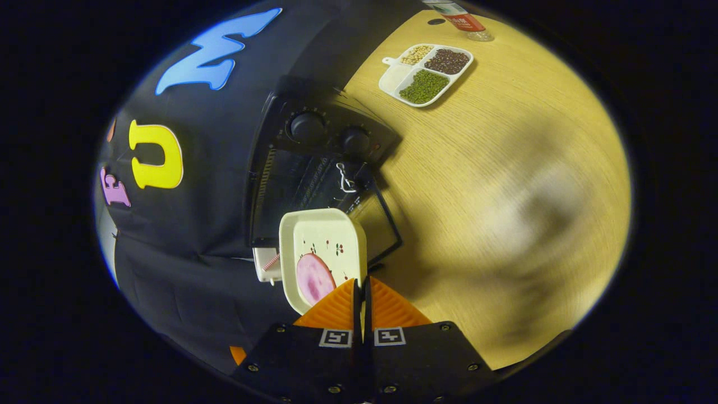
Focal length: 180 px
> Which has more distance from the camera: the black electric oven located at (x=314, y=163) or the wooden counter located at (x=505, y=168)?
black electric oven
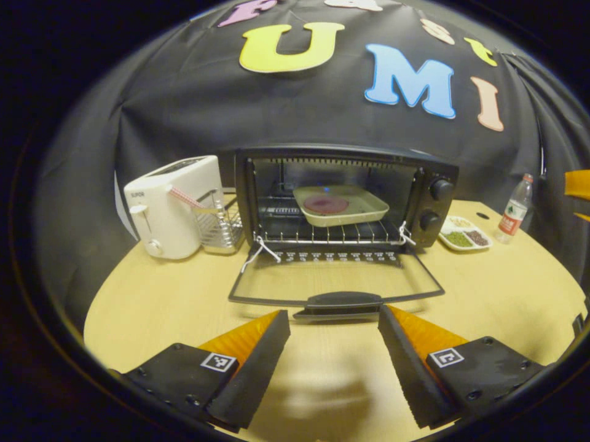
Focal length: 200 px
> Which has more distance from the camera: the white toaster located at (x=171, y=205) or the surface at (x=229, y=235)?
surface at (x=229, y=235)
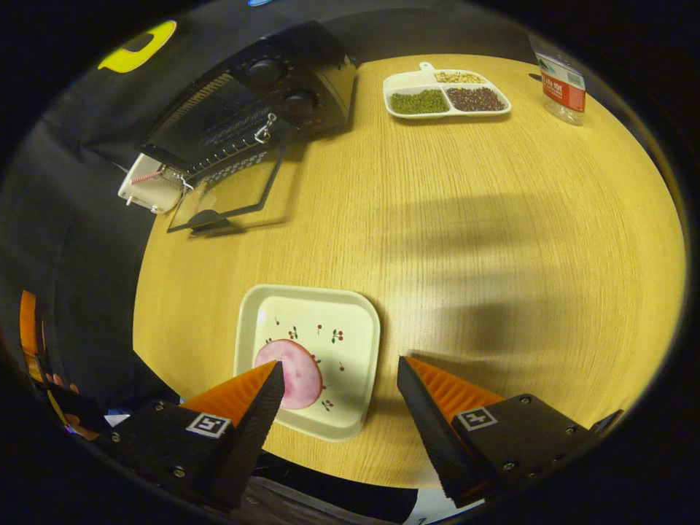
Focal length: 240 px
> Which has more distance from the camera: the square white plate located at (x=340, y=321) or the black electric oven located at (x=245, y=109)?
black electric oven
